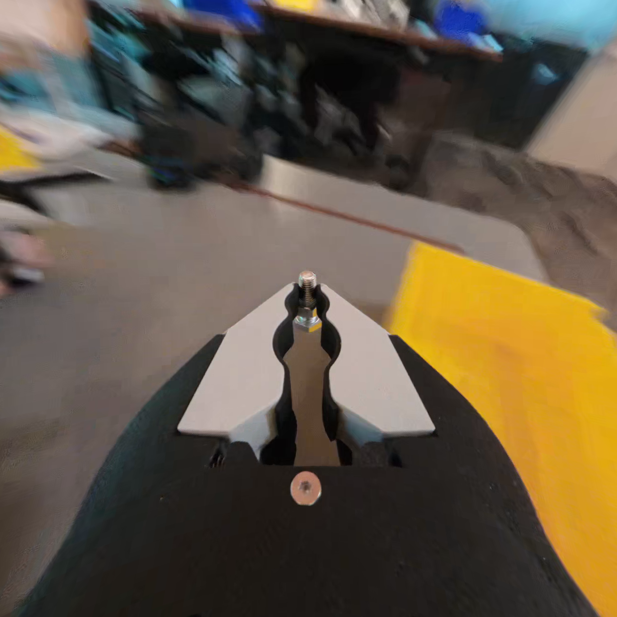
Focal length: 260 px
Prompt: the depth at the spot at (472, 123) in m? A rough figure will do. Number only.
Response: 3.1

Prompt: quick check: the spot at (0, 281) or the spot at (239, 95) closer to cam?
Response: spot at (0, 281)

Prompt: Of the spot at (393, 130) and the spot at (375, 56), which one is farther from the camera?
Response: spot at (393, 130)

